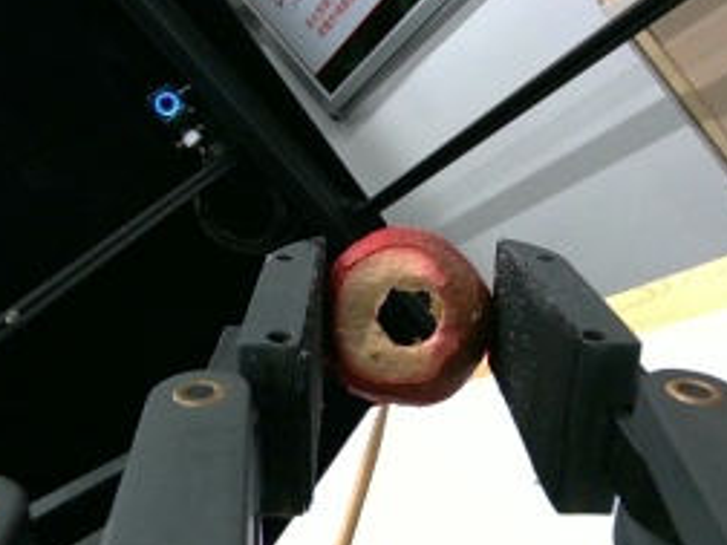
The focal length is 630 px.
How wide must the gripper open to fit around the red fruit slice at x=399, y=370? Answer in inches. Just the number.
1.1
